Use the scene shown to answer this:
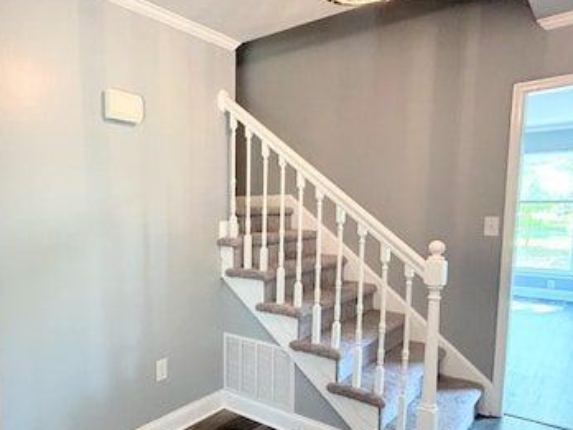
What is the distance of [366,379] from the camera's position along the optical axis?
8.10 feet

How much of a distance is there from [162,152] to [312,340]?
133 cm

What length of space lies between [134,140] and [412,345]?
226 cm

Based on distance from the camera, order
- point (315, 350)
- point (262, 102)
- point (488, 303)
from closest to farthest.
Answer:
point (315, 350) → point (488, 303) → point (262, 102)

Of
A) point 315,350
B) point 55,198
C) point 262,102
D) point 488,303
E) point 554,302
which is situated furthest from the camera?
point 554,302

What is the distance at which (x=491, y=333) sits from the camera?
9.79ft

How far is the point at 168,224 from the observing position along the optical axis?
2440mm

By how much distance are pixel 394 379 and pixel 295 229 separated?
4.50ft

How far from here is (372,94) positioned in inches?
131

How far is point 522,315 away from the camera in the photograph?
19.3 ft

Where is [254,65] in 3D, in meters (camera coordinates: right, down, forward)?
(-0.31, -1.21, 3.80)

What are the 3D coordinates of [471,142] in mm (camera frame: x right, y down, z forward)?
(1077, -420, 3057)

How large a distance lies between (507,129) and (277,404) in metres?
2.12

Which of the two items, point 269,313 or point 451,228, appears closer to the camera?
point 269,313

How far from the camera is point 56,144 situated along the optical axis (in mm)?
1836

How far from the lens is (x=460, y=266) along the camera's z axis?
3076 millimetres

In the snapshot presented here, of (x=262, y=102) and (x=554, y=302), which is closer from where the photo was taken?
(x=262, y=102)

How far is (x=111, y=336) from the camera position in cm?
209

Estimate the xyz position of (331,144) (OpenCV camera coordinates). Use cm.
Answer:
(29, -50, 348)

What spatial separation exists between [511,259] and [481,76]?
3.62 ft

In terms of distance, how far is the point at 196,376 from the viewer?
265 cm

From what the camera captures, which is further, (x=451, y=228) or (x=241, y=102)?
(x=241, y=102)

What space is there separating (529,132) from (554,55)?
16.0 feet
